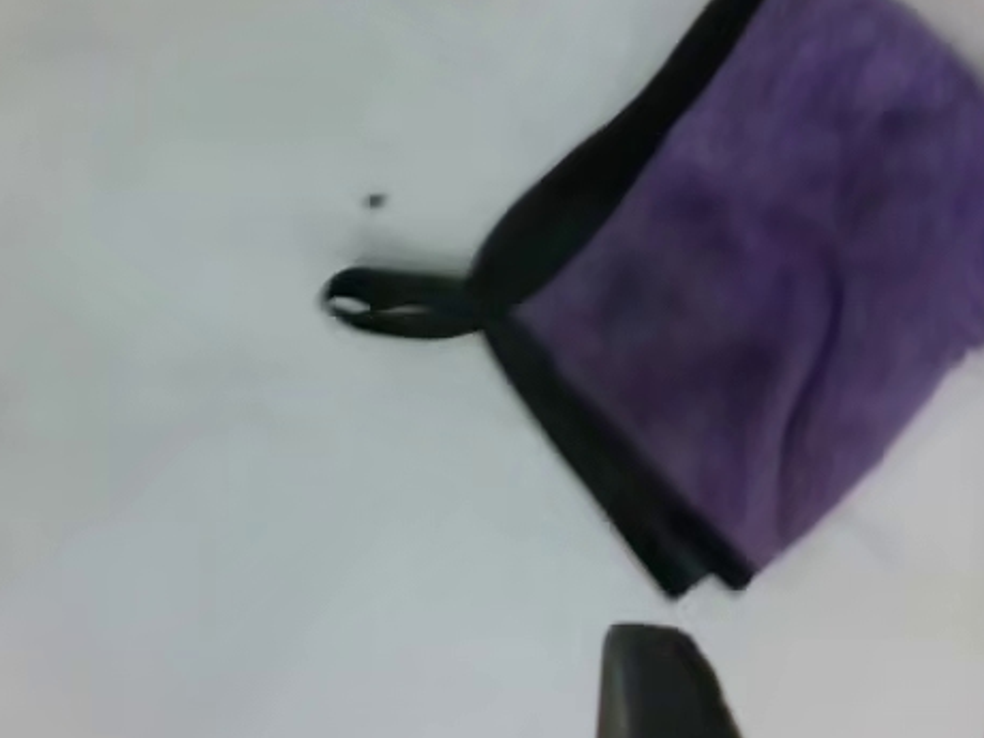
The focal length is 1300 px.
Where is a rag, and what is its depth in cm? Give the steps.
Location: (783, 306)
Edge pixels: (546, 431), (933, 34)
Size in the image = √((933 − 546)² + (431 − 34)²) = 554 px
True size ≈ 11.9 cm
Distance from the camera = focal length × true size / size in the image = 1300 × 11.9 / 554 = 27.9 cm
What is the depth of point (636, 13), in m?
0.296
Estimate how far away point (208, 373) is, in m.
0.363
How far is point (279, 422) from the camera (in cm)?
36.1
